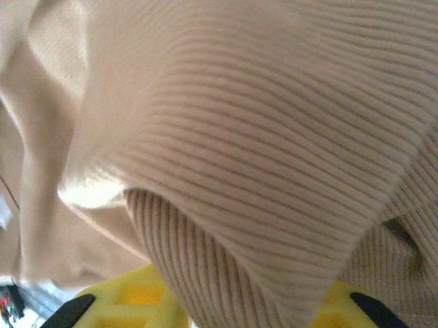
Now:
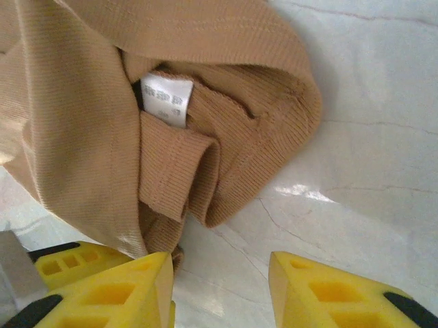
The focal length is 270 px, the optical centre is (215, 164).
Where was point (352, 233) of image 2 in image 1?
hidden
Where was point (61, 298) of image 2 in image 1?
on the gripper
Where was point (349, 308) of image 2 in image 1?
on the gripper
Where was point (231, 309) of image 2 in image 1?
out of view
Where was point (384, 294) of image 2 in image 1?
on the gripper
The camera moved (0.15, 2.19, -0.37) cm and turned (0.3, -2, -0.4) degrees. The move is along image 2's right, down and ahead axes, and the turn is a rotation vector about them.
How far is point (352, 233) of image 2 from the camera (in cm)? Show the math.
In image 1: hidden, so can't triangulate
Depth by eye ≈ 10.9 cm
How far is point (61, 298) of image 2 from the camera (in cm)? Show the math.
In image 1: it moves with the camera, so can't triangulate
Depth by eye ≈ 6.2 cm
